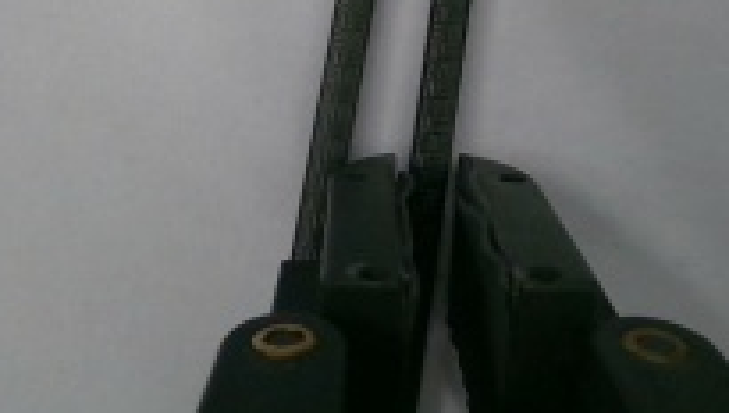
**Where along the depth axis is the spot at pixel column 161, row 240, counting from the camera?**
Around 11 centimeters

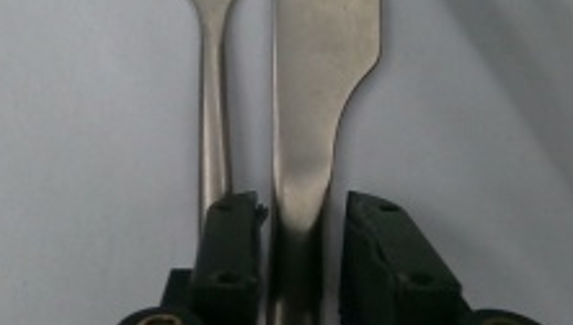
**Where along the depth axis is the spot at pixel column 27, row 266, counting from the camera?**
Around 11 centimeters

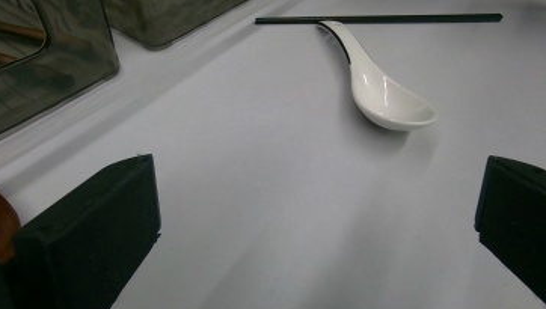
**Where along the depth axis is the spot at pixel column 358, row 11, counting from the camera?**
Around 28 centimeters

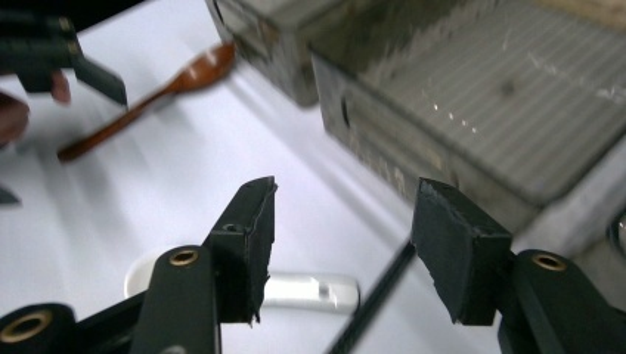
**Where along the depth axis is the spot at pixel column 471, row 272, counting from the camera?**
Around 7 centimeters

